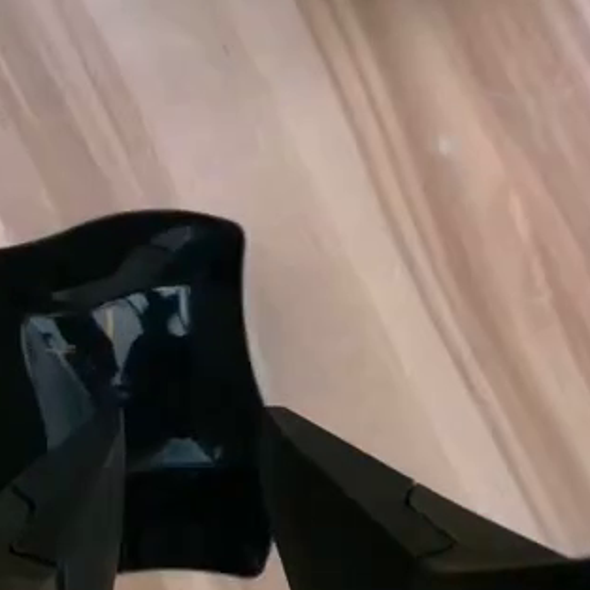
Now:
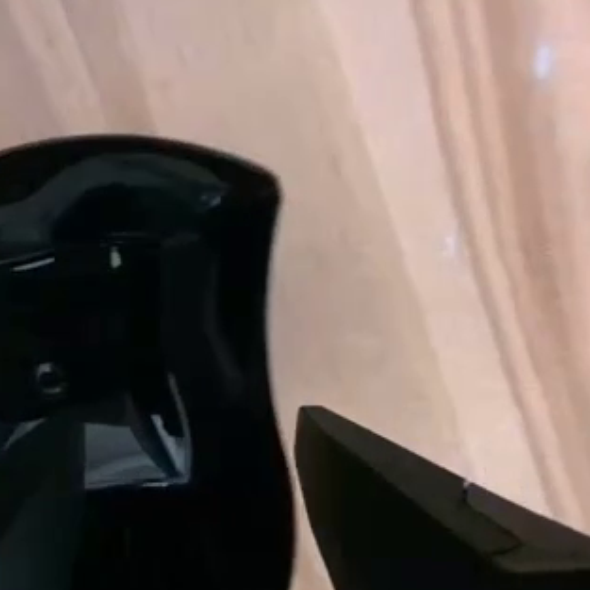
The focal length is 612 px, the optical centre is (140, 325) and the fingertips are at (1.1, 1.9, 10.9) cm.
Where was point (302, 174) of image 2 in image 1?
[283, 234]
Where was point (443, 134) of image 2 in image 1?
[381, 199]
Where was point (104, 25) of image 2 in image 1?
[146, 150]
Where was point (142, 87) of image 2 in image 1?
[173, 187]
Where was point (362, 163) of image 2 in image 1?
[325, 222]
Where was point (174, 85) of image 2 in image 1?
[196, 185]
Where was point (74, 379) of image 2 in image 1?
[136, 386]
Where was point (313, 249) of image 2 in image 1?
[298, 283]
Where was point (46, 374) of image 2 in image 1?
[118, 382]
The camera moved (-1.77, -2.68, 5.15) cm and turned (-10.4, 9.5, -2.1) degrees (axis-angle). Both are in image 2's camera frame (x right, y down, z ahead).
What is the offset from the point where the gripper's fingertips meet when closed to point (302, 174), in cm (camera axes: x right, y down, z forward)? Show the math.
Same point in image 1: (283, 234)
Lens distortion: small
Corrected for the turn = (283, 234) rotated by (10.4, -9.5, 2.1) degrees = (188, 123)
Shift in x = 188 - 302 = -114 px
Pixels from centre = 188 - 140 = 48 px
Depth = (focal length * move right - pixels from centre * move ahead) / shift = (612 * (-1.77) - 48 * 5.15) / (-114) = (-1083.24 - 247.2) / (-114) = -1330.44 / (-114) = 11.7 cm
Right of the camera = (x - centre x) * depth / focal length = (302 - 140) * 11.7 / 612 = 3.1 cm
Down from the camera = (y - centre y) * depth / focal length = (174 - 325) * 11.7 / 612 = -2.9 cm
Offset = (right, down, depth) - fingertips = (3.1, -2.9, 11.7) - (1.1, 1.9, 10.9) = (2.0, -4.8, 0.8) cm
Would the fingertips close on that exact spot? no
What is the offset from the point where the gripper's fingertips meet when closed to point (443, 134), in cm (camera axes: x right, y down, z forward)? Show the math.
Same point in image 1: (381, 199)
Lens distortion: small
Corrected for the turn = (381, 199) rotated by (10.4, -9.5, 2.1) degrees = (286, 94)
Shift in x = 286 - 443 = -157 px
Pixels from centre = 286 - 140 = 146 px
Depth = (focal length * move right - pixels from centre * move ahead) / shift = (612 * (-1.77) - 146 * 5.15) / (-157) = (-1083.24 - 751.9) / (-157) = -1835.14 / (-157) = 11.7 cm
Right of the camera = (x - centre x) * depth / focal length = (443 - 140) * 11.7 / 612 = 5.8 cm
Down from the camera = (y - centre y) * depth / focal length = (134 - 325) * 11.7 / 612 = -3.7 cm
Offset = (right, down, depth) - fingertips = (5.8, -3.7, 11.7) - (1.1, 1.9, 10.9) = (4.7, -5.6, 0.8) cm
Would the fingertips close on that exact spot? no
